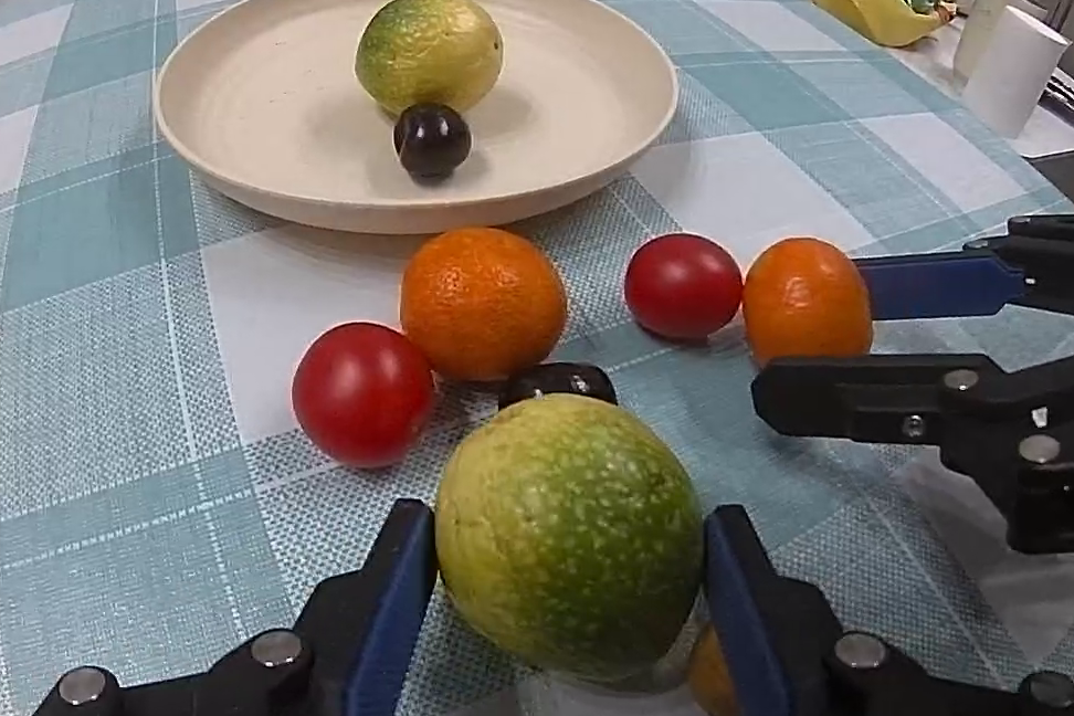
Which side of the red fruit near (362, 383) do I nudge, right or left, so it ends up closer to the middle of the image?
Left
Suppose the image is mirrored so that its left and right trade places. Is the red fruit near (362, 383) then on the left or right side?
Right
